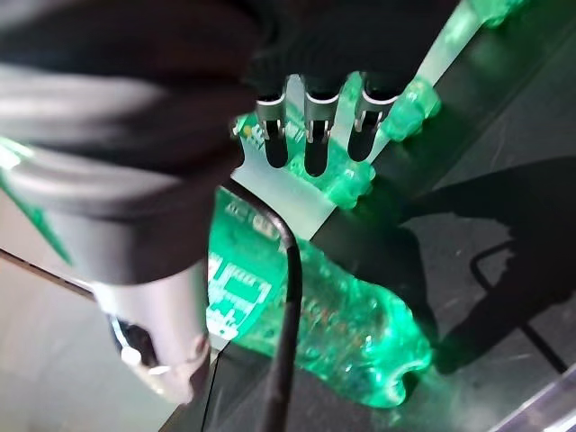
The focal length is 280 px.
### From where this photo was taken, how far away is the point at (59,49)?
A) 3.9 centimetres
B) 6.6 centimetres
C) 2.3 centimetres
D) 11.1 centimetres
A)

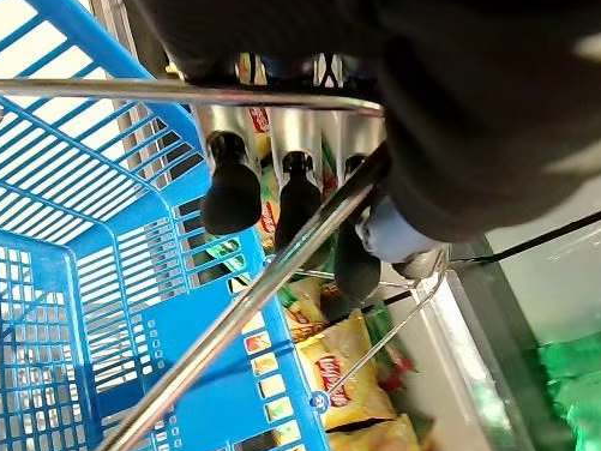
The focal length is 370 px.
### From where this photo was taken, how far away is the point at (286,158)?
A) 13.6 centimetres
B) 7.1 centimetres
A)

